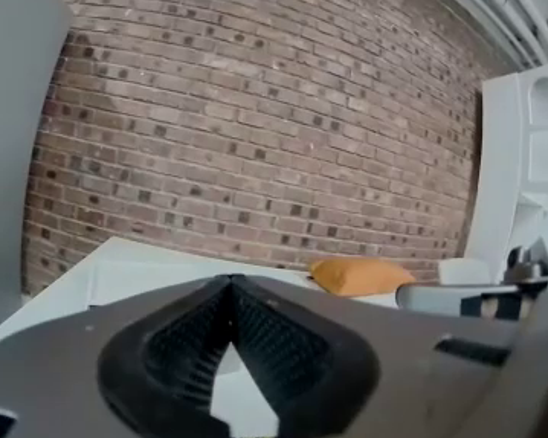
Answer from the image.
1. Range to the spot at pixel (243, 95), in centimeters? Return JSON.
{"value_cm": 73.9}
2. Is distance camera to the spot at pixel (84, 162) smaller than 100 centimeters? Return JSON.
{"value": true}
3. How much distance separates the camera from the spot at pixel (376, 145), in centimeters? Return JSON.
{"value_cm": 96.8}
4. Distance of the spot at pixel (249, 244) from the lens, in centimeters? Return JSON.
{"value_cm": 87.8}
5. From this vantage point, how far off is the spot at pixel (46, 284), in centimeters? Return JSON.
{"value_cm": 67.1}
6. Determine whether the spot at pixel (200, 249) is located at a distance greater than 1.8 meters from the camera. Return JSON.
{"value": false}
